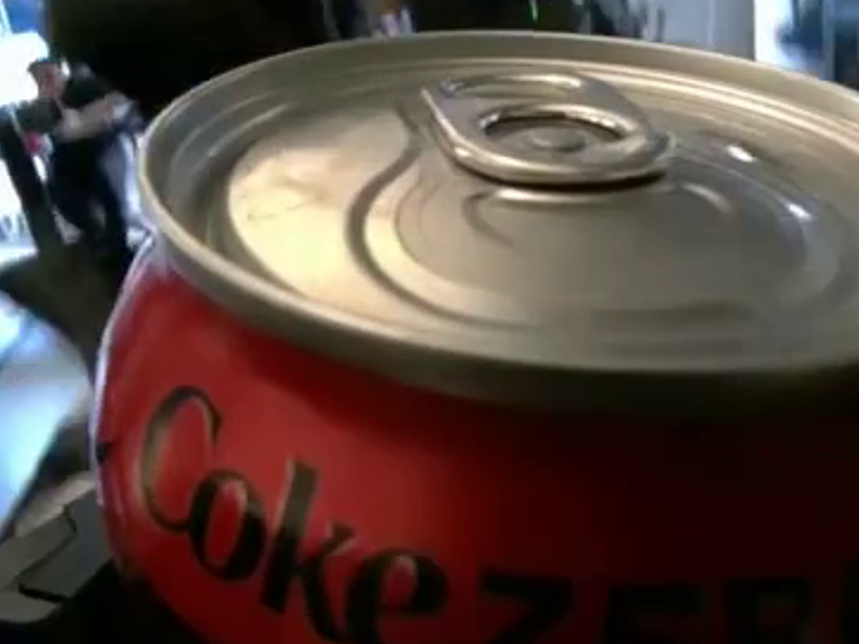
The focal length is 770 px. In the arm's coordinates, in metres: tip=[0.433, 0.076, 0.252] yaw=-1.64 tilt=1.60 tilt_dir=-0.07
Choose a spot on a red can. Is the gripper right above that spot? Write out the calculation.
Red can: pixel (555, 424)
Spot straight below the gripper: (478, 460)
Gap right in the picture ≈ 0.009 m
Gap up in the picture ≈ -0.051 m, after correcting for the viewing angle (in raw pixels, the point is above the landing spot)
Picture right, in the arm's axes = (cos(yaw), sin(yaw)) = (cos(-1.64), sin(-1.64)) = (-0.069, -0.998)
Picture up, in the arm's axes = (-sin(yaw), cos(yaw)) = (0.998, -0.069)
Move = gap right · picture right + gap up · picture up = 0.009 · (-0.069, -0.998) + (-0.051) · (0.998, -0.069) = (-0.052, -0.005) m
Goal = tip + move = (0.433, 0.076) + (-0.052, -0.005) = (0.381, 0.071) m
Length of the move = √((-0.052)² + (-0.005)²) = 0.052 m
Lined up (within 0.02 m)? 0.052 ≥ 0.02, so no
